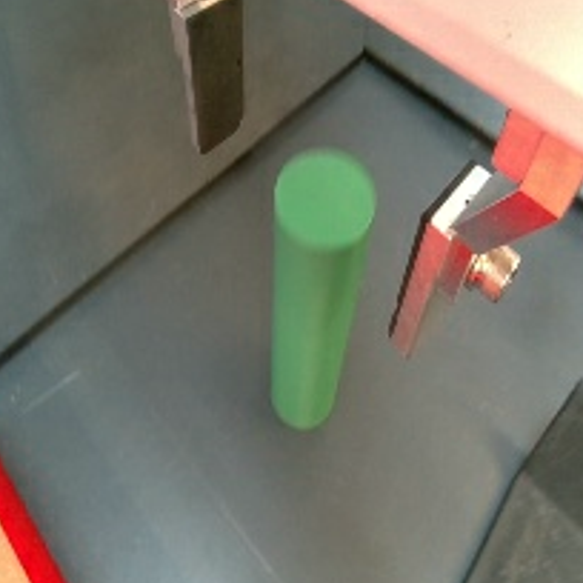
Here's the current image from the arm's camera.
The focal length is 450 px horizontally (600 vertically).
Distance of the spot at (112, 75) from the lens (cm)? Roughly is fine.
I'd estimate 24 cm.
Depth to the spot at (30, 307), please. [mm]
That's 222 mm.
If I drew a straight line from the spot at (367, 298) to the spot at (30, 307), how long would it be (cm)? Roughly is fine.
The distance is about 18 cm.
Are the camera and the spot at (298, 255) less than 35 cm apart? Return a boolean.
True
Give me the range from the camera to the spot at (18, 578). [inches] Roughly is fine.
Estimated at 5 in.
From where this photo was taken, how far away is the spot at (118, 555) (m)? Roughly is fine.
Depth: 0.18 m.
